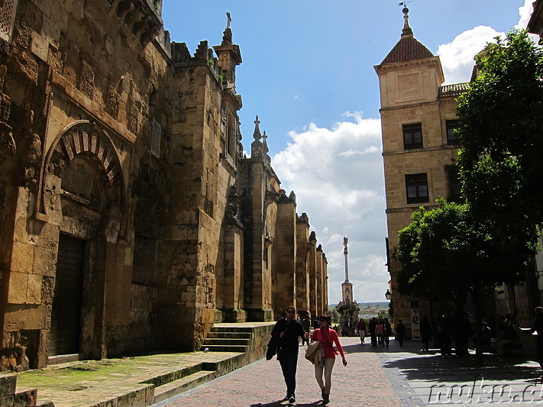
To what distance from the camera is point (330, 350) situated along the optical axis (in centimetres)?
767

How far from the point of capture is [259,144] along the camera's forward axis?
25414 millimetres

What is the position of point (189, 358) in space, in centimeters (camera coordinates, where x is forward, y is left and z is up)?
(1059, 185, -347)

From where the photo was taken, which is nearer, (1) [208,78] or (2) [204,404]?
(2) [204,404]

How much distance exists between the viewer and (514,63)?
9585 mm

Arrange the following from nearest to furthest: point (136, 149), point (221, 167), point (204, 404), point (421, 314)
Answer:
1. point (204, 404)
2. point (136, 149)
3. point (221, 167)
4. point (421, 314)

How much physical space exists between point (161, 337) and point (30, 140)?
21.1ft

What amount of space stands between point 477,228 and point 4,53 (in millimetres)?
14662

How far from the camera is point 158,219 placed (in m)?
12.5

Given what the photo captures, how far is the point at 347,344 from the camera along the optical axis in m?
25.5

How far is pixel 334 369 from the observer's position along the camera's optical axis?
40.3 feet

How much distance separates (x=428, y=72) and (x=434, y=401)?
26766mm

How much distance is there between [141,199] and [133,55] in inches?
138

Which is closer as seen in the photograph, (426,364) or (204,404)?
(204,404)

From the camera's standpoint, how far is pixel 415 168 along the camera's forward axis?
95.6 feet

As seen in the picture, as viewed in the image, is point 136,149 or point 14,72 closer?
point 14,72

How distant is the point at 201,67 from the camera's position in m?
13.9

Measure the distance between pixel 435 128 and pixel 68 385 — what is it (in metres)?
27.2

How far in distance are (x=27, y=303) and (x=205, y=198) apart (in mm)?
6584

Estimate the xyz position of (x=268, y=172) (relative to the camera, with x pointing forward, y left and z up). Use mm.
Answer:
(22377, 150, 1476)

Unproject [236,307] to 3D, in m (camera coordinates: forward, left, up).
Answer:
(17.05, 1.27, -3.74)

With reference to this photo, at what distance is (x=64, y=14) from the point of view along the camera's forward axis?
892cm

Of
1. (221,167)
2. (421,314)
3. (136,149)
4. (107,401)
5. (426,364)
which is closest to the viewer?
(107,401)
